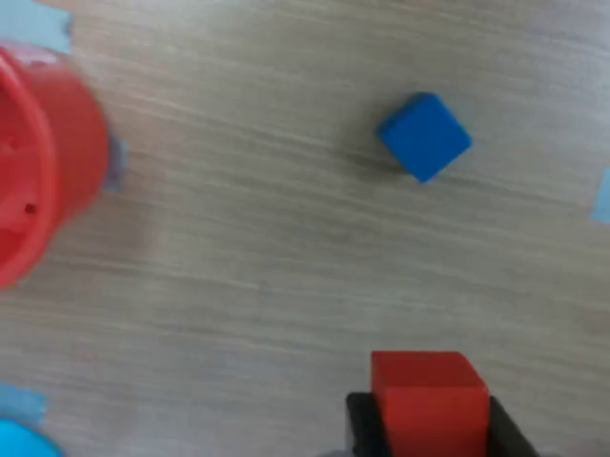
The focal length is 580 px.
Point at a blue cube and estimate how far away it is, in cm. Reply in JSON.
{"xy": [424, 137], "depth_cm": 22.4}
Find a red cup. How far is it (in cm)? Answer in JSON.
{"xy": [53, 135], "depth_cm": 18.1}
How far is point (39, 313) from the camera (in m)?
0.274
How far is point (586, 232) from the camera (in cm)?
26.1
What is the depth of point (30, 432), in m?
0.286
